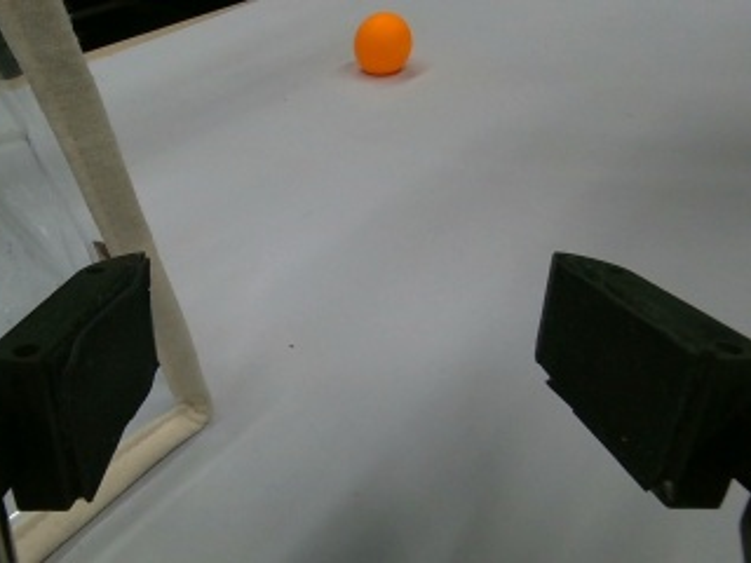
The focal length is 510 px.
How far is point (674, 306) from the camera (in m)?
0.078
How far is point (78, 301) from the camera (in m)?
0.080
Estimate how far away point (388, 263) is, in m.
0.211
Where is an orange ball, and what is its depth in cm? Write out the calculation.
Position in the image: (383, 41)
Edge pixels: (355, 43), (411, 43)
Apparent span = 411 - 355 = 56 px
Real span ~ 3.8 cm
Depth = focal length * real span / apparent span = 510 * 3.8 / 56 = 34.6 cm
